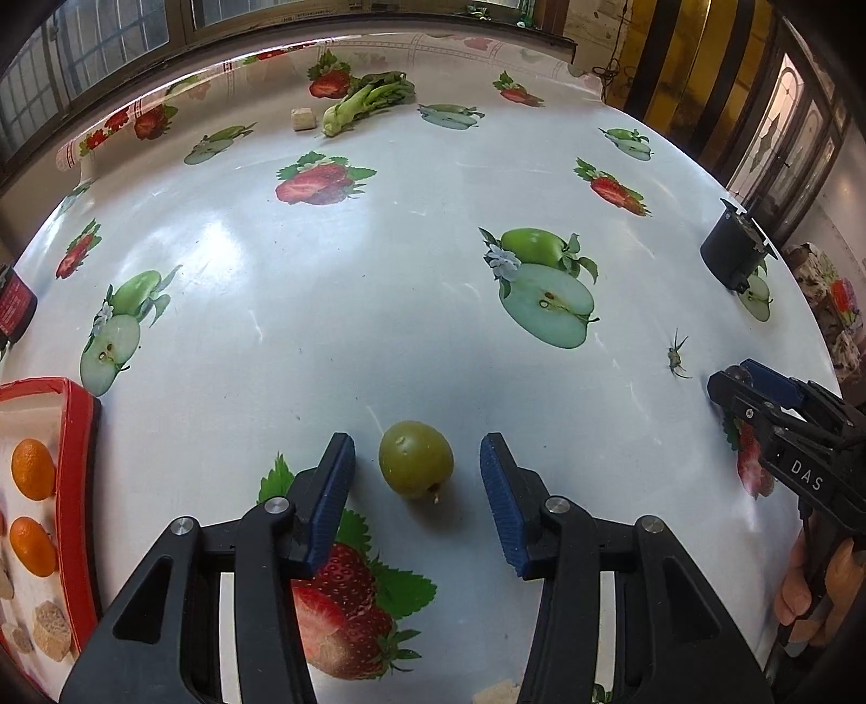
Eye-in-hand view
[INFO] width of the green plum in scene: 2.6cm
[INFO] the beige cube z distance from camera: 25.8cm
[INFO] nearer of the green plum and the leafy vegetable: the green plum
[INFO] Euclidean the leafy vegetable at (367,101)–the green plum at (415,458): 34.5cm
